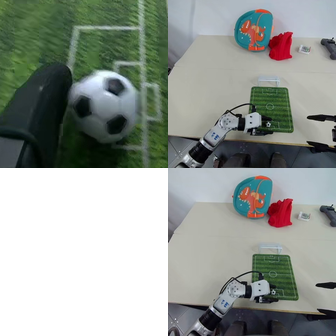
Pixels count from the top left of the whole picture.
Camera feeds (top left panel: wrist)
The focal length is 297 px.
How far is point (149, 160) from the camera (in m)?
0.094
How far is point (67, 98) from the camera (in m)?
0.100
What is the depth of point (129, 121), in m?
0.088
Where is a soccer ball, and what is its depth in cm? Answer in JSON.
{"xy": [104, 106], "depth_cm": 8.5}
